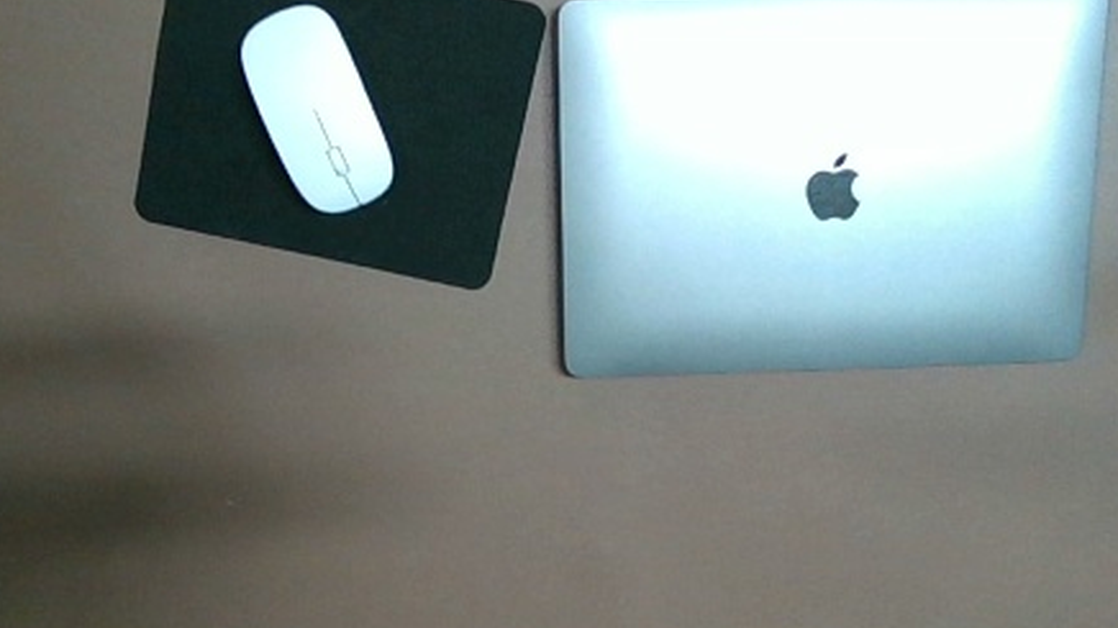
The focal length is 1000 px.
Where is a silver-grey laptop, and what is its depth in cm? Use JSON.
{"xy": [814, 180], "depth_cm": 55.4}
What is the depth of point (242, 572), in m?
0.61
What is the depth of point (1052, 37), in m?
0.54
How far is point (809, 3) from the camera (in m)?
0.54
